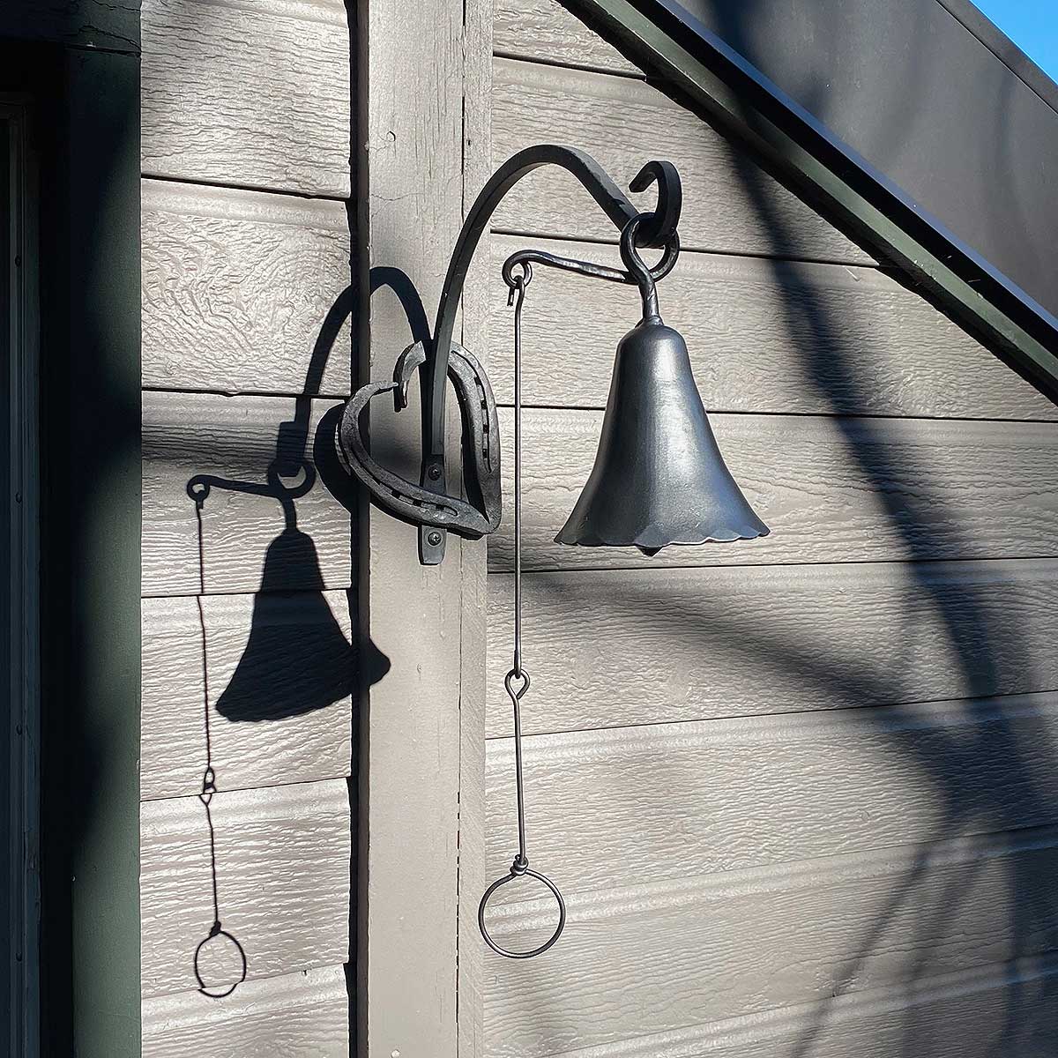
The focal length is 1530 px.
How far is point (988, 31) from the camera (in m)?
1.61
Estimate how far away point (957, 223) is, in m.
1.64
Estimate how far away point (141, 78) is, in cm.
136.1
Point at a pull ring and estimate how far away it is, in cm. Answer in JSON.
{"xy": [503, 880], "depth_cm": 128.8}
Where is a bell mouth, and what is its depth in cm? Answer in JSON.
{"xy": [658, 545], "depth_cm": 112.0}
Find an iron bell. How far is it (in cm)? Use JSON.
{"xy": [657, 456], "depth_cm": 115.6}
